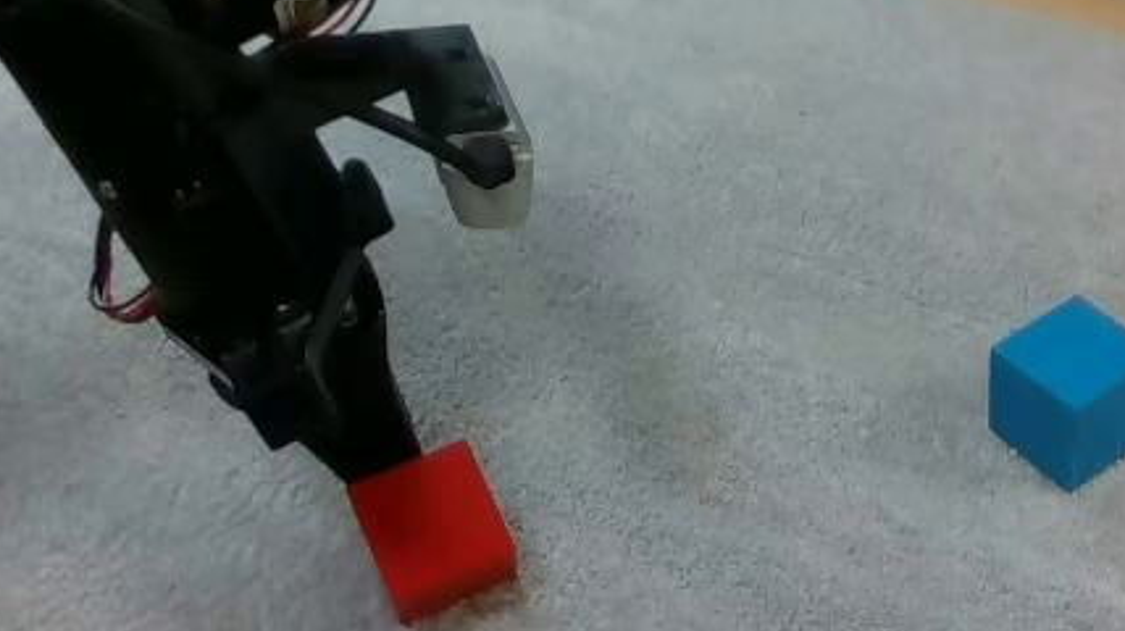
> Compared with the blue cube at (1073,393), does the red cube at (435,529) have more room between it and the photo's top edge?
yes
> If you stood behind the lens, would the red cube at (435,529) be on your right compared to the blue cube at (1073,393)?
no
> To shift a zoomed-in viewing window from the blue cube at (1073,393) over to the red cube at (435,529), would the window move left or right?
left
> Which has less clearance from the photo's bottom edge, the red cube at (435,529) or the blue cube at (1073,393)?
the red cube
